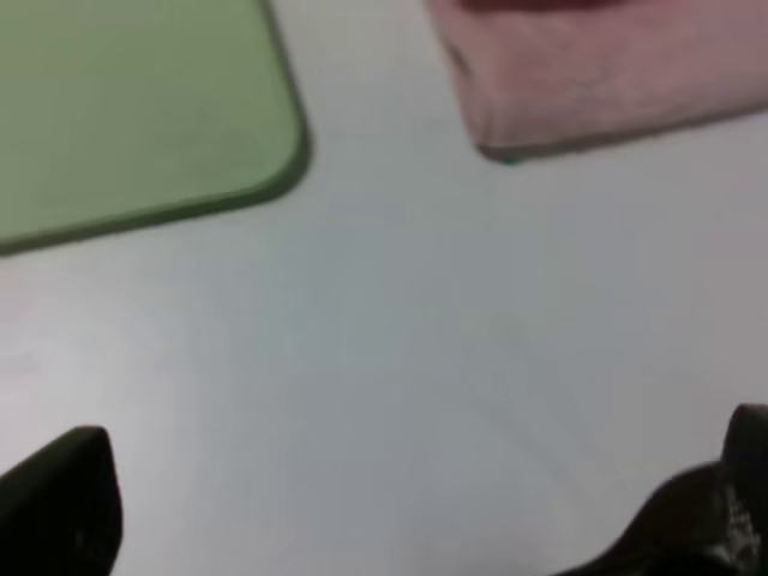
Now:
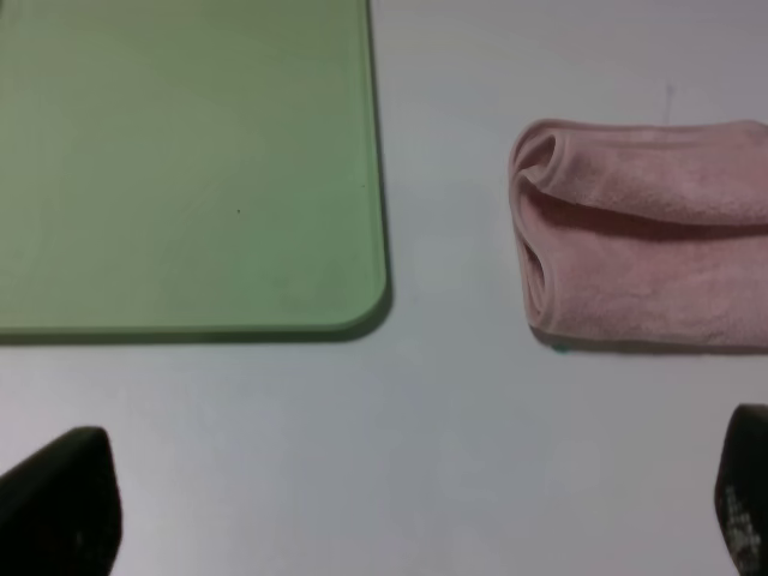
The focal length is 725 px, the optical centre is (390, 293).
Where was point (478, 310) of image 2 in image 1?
[410, 136]
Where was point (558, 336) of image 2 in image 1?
[505, 148]
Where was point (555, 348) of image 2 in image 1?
[504, 162]
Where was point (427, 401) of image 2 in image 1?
[374, 254]
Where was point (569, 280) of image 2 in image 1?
[505, 81]
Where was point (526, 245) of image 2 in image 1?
[450, 45]
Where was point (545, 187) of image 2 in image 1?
out of view
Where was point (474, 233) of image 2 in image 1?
[389, 41]
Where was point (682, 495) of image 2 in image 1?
[656, 292]
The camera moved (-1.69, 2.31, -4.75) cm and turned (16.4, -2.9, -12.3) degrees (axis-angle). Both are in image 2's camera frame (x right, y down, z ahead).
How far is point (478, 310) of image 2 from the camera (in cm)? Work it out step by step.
In image 1: (410, 136)
Lens distortion: small
Without the rotation = (410, 136) rotated by (-16.4, 2.9, 12.3) degrees = (456, 356)
Shift in y = 356 - 310 = 46 px
Pixels from centre = 356 - 293 = 63 px
Depth = (focal length * move down - pixels from centre * move ahead) / shift = (725 * 2.31 - 63 * (-4.75)) / 46 = (1674.75 - (-299.25)) / 46 = 1974 / 46 = 42.9 cm
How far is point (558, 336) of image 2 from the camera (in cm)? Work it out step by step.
In image 1: (505, 148)
Lens distortion: small
Without the rotation = (505, 148) rotated by (-16.4, 2.9, 12.3) degrees = (548, 387)
Shift in y = 387 - 336 = 51 px
Pixels from centre = 387 - 293 = 94 px
Depth = (focal length * move down - pixels from centre * move ahead) / shift = (725 * 2.31 - 94 * (-4.75)) / 51 = (1674.75 - (-446.5)) / 51 = 2121.25 / 51 = 41.6 cm
